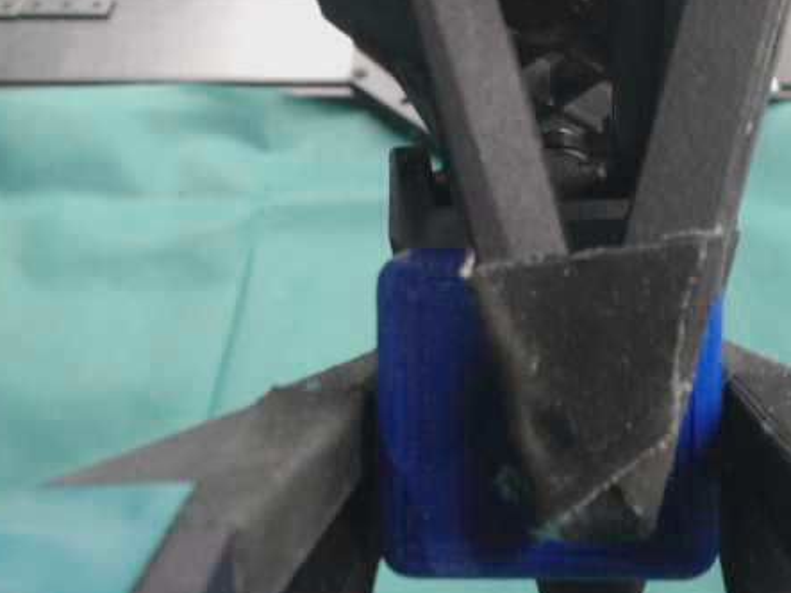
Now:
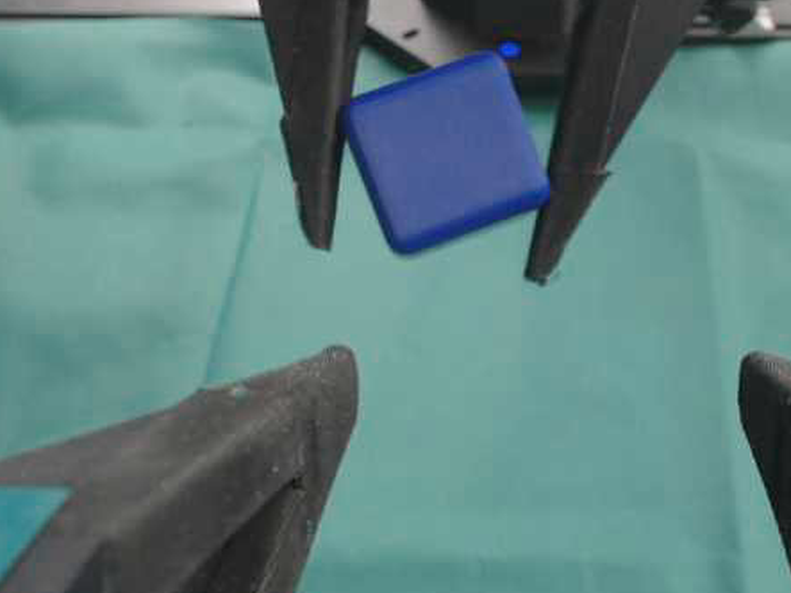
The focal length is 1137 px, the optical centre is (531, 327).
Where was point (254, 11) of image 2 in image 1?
[249, 76]
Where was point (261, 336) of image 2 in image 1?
hidden
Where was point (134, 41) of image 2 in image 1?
[127, 109]
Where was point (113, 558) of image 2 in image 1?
on the gripper
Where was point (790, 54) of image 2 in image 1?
out of view
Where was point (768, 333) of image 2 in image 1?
hidden
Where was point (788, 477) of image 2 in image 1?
on the gripper
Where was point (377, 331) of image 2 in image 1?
hidden
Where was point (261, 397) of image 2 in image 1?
on the gripper
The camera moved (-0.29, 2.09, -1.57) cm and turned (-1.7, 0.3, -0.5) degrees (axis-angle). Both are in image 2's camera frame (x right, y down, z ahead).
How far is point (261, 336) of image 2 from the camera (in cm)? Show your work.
Match in image 1: hidden, so can't triangulate
Depth by eye ≈ 53.4 cm
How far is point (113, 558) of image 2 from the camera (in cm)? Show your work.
Match in image 1: it moves with the camera, so can't triangulate
Depth by eye ≈ 9.1 cm
